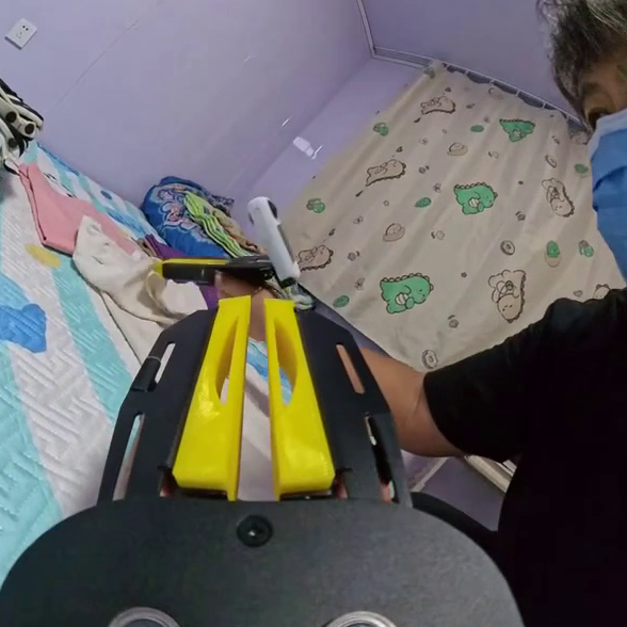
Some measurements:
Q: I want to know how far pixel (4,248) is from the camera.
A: I'd say 27.7 centimeters.
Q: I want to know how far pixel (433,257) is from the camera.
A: I'd say 163.0 centimeters.
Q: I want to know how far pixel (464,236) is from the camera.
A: I'd say 160.3 centimeters.
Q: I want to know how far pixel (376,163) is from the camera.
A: I'd say 185.7 centimeters.
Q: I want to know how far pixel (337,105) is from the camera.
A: I'd say 215.0 centimeters.
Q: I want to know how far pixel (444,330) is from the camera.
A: I'd say 155.0 centimeters.
